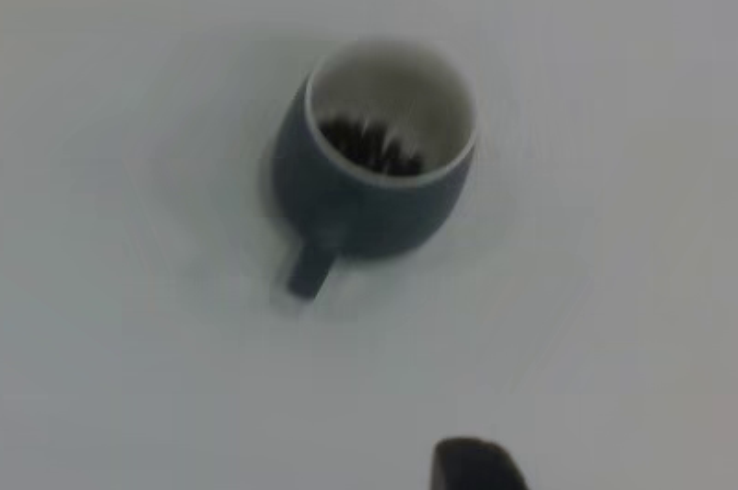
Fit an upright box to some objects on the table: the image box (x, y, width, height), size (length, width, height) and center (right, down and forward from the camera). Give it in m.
- dark gray mug: [271, 41, 207, 259]; [0.102, 0.089, 0.062]; [0.001, -0.041, 0.512] m

